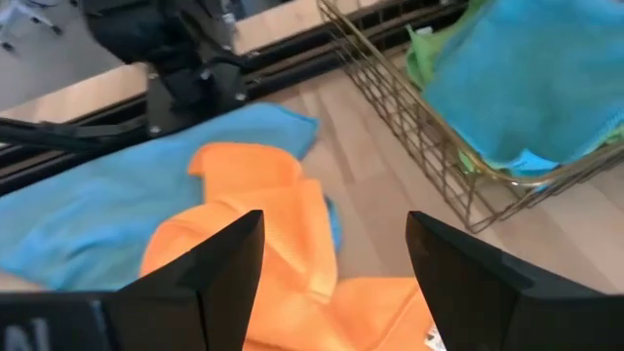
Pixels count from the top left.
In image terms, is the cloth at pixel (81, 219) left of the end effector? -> Yes
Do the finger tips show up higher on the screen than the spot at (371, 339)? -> Yes.
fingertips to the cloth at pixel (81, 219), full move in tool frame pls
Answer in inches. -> Using the gripper's own axes, the move from the fingertips to the cloth at pixel (81, 219) is 9.9 inches left, 4.1 inches down and 7.8 inches forward.
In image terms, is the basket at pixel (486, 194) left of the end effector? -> No
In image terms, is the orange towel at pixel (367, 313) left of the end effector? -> No
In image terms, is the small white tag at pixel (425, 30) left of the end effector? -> No
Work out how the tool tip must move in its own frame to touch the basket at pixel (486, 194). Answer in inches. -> The TCP reaches the basket at pixel (486, 194) after a tool-frame translation of 5.5 inches right, 2.2 inches down and 6.1 inches forward.
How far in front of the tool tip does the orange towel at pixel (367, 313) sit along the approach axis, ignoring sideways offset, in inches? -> 3.4 inches along the approach axis.
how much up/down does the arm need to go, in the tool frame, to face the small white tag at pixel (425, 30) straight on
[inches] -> The small white tag at pixel (425, 30) is 3.3 inches up.
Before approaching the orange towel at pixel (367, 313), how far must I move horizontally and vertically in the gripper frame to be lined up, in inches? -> Aligning the claw with the orange towel at pixel (367, 313) in the tool frame takes 1.2 inches right and 4.8 inches down.
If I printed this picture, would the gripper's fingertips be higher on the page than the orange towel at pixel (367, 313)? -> Yes.
